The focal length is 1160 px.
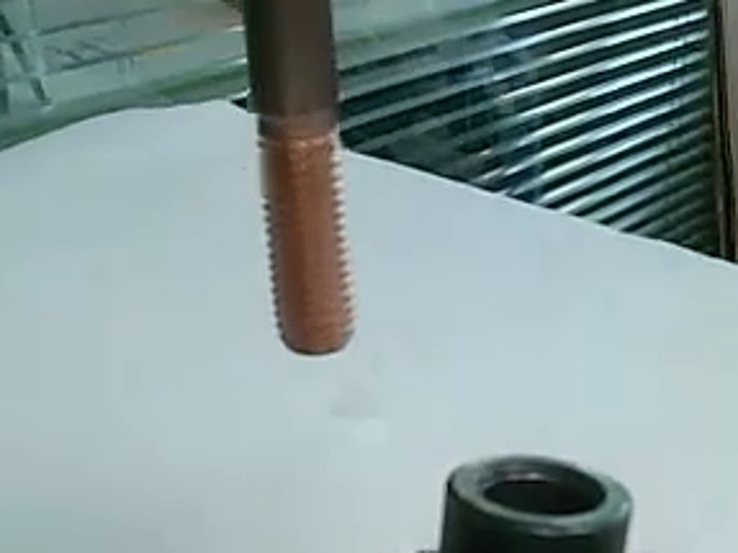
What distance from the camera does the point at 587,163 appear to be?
121.3 centimetres

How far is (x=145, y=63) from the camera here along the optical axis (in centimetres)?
88.5

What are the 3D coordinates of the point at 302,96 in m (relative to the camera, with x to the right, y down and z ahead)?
(-0.007, -0.019, 0.132)

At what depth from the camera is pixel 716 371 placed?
451mm

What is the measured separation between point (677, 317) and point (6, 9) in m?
0.510

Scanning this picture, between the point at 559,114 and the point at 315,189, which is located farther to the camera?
the point at 559,114

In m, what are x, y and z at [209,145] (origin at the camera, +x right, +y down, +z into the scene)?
(-0.097, -0.081, 0.768)

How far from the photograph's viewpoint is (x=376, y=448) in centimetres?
42.3

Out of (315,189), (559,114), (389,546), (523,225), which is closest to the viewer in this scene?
(315,189)

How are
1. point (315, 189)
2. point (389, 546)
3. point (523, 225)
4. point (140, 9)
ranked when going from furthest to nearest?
point (140, 9)
point (523, 225)
point (389, 546)
point (315, 189)

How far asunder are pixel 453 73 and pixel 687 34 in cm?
36.5

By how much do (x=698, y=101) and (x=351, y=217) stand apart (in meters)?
0.811

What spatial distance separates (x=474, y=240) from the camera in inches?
23.44

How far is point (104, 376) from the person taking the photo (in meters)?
0.494

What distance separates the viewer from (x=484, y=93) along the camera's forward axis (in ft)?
3.618

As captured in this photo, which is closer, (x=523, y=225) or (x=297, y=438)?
(x=297, y=438)

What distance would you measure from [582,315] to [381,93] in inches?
21.83

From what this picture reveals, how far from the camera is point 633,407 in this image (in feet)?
1.416

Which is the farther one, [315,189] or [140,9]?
[140,9]

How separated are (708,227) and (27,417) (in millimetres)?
1080

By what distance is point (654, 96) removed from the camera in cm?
127.3

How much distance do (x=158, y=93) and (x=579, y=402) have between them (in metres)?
0.539

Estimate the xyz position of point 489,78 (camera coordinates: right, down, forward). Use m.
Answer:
(0.113, -0.185, 1.106)
